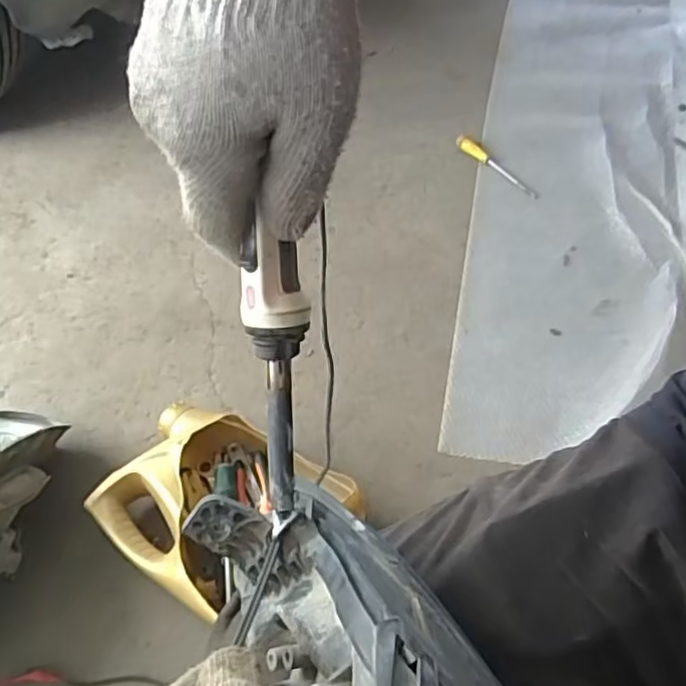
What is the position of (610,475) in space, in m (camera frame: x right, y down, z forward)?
(0.166, 0.083, 0.396)

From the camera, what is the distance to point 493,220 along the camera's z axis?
1085 millimetres

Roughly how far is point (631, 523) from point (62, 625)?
0.66 metres

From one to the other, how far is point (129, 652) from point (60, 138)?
1.07m

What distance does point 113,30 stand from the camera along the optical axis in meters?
1.34

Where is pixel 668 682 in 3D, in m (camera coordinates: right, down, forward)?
(0.189, 0.197, 0.368)

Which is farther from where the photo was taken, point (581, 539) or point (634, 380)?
point (634, 380)

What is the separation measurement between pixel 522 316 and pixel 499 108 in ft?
1.75

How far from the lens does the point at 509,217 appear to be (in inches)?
43.00

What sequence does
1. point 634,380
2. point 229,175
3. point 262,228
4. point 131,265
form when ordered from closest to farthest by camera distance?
1. point 229,175
2. point 262,228
3. point 634,380
4. point 131,265

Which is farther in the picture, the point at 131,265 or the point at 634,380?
the point at 131,265

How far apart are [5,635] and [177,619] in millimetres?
198

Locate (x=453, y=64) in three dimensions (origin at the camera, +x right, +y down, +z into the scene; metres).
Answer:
(0.248, -0.621, 1.436)

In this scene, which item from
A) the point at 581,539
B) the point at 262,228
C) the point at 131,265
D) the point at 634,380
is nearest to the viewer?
the point at 262,228

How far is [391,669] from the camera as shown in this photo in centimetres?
22.9

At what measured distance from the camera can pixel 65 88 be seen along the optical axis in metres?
1.36

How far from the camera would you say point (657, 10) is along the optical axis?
1.46 metres

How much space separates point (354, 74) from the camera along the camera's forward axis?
227 millimetres

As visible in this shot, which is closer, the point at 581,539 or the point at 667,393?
the point at 581,539

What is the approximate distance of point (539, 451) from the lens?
0.82 m

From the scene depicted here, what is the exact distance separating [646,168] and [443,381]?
587 mm

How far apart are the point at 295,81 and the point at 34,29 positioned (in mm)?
1219

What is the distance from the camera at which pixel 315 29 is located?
0.21 metres
